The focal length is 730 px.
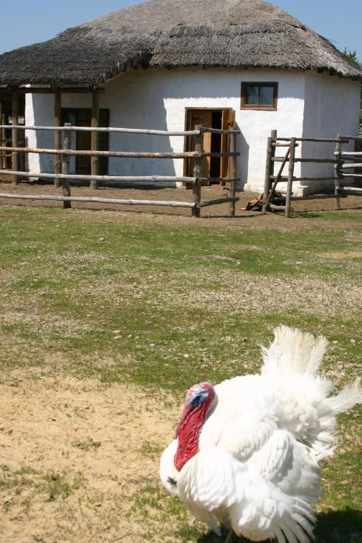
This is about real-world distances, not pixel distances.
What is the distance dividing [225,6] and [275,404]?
21170 mm

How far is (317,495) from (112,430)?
1676 millimetres

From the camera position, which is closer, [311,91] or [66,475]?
[66,475]

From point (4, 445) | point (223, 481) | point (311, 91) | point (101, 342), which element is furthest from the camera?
point (311, 91)

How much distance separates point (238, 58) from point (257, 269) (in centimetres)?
1215

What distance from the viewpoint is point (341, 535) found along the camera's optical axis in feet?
12.0

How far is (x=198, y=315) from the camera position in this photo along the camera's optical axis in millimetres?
7284

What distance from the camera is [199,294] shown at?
8.13 meters

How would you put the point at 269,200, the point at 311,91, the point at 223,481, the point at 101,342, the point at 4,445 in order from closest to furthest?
the point at 223,481, the point at 4,445, the point at 101,342, the point at 269,200, the point at 311,91

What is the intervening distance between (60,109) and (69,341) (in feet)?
51.6

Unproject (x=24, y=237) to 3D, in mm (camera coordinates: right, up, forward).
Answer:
(-2452, 532, 11447)

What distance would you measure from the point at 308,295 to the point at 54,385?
12.3 feet

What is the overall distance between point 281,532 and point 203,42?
19.3 m

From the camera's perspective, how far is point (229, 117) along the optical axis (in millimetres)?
20757

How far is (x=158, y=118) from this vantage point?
21739 millimetres

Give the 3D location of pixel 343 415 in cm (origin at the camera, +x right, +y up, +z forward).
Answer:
(114, -101, 512)

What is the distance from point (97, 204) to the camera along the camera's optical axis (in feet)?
53.4

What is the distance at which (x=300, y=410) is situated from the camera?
140 inches

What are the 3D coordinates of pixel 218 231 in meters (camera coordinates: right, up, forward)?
(0.65, 0.70, 12.86)

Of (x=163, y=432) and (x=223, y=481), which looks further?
(x=163, y=432)

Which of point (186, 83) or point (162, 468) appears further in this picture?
point (186, 83)

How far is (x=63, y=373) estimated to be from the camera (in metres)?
5.62

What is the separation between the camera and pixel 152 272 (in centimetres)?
912
